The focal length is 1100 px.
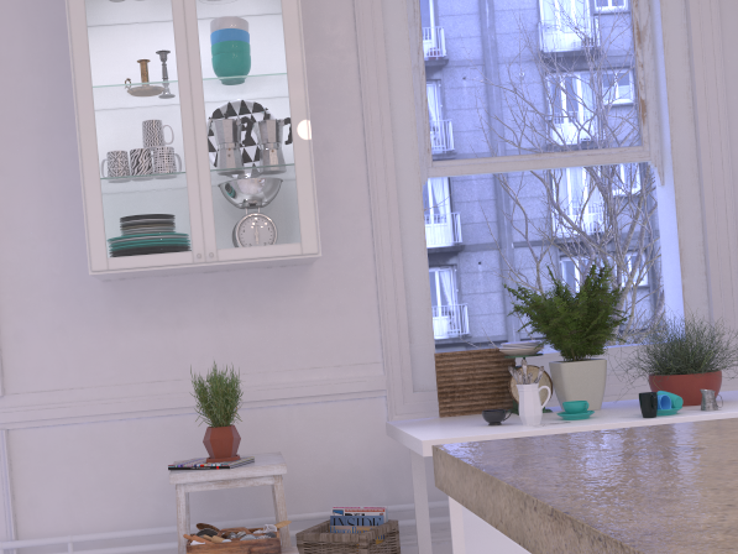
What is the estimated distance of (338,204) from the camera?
14.2 ft

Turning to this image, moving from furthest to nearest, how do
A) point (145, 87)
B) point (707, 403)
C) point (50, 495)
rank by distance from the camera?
point (50, 495) → point (145, 87) → point (707, 403)

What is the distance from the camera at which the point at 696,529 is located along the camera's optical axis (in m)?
0.65

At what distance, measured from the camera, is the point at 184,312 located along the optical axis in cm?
421

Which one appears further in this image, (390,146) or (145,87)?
(390,146)

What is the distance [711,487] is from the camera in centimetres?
79

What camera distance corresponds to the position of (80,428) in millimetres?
4138

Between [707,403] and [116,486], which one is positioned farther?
[116,486]

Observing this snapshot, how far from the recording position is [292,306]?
4273 millimetres

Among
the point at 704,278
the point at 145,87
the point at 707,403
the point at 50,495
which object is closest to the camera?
the point at 707,403

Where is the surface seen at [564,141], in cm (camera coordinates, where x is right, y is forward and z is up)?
(79, 461, 55)

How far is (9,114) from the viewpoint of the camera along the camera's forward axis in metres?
4.17

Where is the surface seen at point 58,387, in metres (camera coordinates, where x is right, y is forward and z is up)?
(-1.19, 4.13, -0.42)

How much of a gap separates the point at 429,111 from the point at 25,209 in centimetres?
166

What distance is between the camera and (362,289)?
4312mm

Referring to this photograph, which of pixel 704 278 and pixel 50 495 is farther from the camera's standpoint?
pixel 704 278

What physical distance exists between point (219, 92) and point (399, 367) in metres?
1.27

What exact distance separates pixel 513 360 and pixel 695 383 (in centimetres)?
66

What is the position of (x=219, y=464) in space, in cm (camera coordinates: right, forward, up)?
(-50, 364, -63)

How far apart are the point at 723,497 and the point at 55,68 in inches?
152

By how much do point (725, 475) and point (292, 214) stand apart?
3.12 m

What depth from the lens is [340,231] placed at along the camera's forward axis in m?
4.31

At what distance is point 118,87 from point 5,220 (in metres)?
0.75
